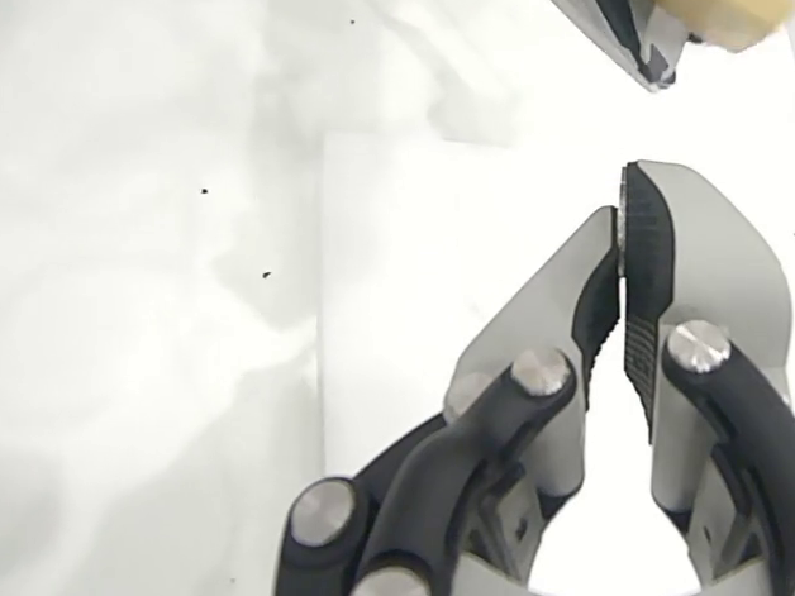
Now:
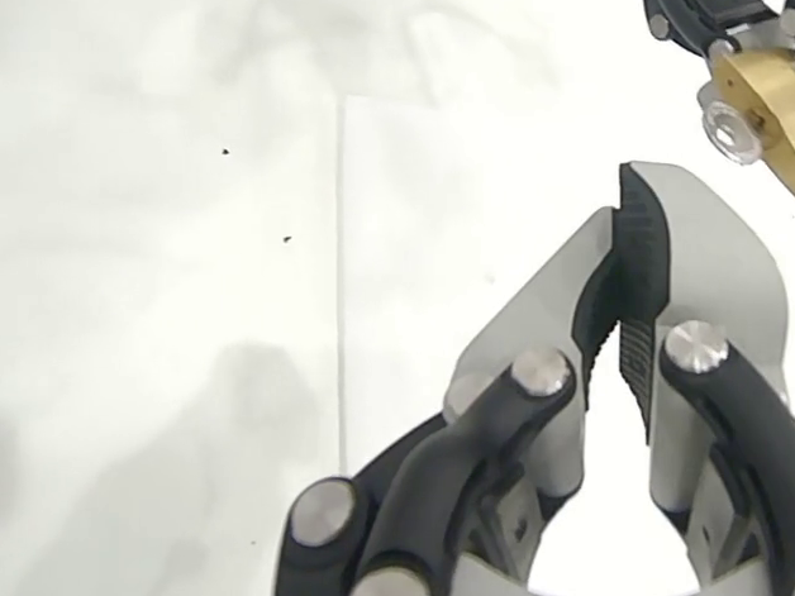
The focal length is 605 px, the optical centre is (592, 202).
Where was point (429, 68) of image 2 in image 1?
[411, 99]
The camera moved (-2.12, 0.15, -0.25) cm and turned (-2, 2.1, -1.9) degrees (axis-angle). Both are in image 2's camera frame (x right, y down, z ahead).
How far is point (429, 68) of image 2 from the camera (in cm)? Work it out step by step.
Same point in image 1: (411, 99)
Lens distortion: small
With the camera's turn undone = (411, 99) rotated by (2, -2.1, 1.9) degrees = (389, 69)
Disparity in x = 389 - 429 = -40 px
Pixels from centre = 389 - 592 = -203 px
Depth = (focal length * move right - pixels from centre * move ahead) / disparity = (605 * (-2.12) - (-203) * (-0.25)) / (-40) = (-1282.6 - 50.75) / (-40) = -1333.35 / (-40) = 33.3 cm
